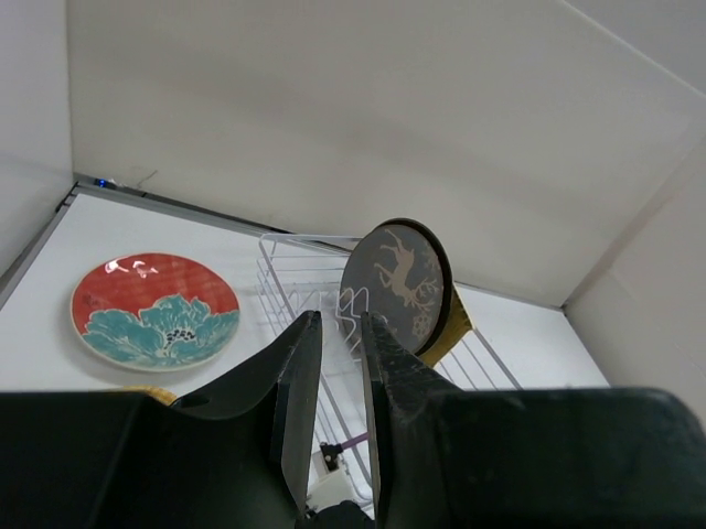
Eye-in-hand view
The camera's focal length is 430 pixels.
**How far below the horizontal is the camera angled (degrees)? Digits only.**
34

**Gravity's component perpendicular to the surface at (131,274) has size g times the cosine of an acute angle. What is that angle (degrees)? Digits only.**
14

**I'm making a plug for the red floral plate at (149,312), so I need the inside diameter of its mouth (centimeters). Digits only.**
19

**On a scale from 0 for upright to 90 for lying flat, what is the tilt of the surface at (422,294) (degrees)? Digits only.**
7

